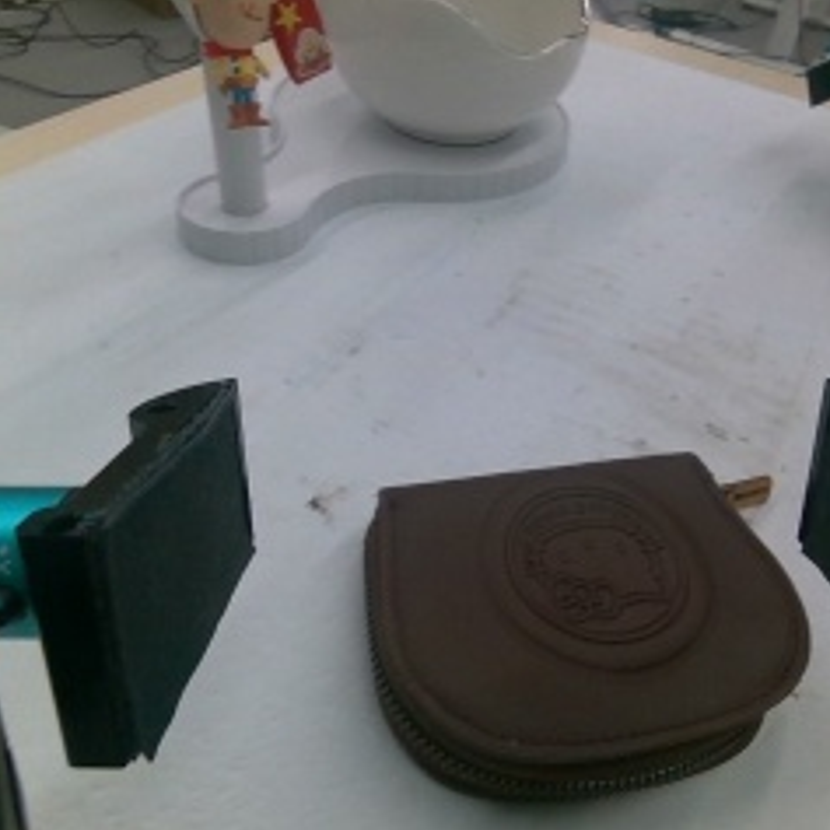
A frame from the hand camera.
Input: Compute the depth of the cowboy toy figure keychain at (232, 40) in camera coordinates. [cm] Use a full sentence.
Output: The cowboy toy figure keychain at (232, 40) lies at roughly 27.0 cm from the camera.
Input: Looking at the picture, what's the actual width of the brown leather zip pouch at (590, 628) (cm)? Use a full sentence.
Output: The true width of the brown leather zip pouch at (590, 628) is 10.8 cm.
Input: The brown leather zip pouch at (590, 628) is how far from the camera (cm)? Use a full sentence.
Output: In this image, the depth of the brown leather zip pouch at (590, 628) is roughly 17.9 cm.
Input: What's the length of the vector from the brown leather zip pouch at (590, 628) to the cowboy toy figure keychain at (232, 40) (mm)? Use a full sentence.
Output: The distance of the brown leather zip pouch at (590, 628) from the cowboy toy figure keychain at (232, 40) is about 234 mm.
